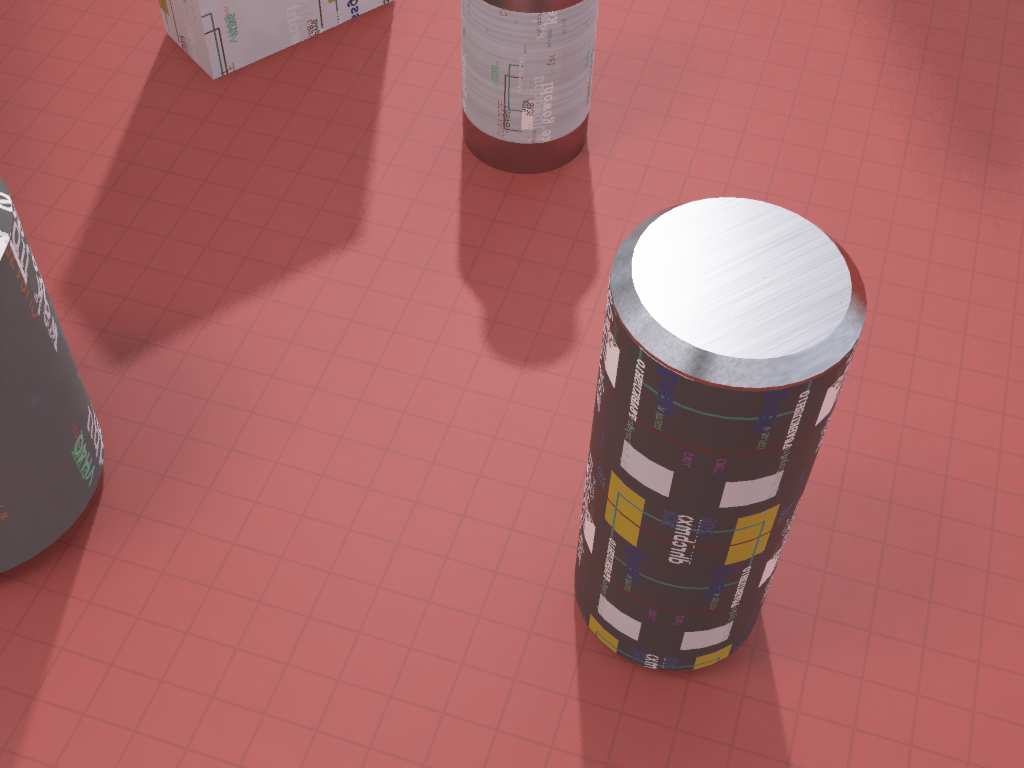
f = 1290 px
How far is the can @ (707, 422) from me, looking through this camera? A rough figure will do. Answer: 0.26 meters
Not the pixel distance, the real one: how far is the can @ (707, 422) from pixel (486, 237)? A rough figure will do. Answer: 0.21 meters
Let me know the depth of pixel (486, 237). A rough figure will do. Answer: 0.46 meters
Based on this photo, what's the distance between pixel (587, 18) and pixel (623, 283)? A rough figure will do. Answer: 0.20 meters
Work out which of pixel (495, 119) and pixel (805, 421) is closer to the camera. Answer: pixel (805, 421)
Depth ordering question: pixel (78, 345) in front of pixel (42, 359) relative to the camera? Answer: no
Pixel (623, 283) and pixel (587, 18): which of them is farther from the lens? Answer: pixel (587, 18)
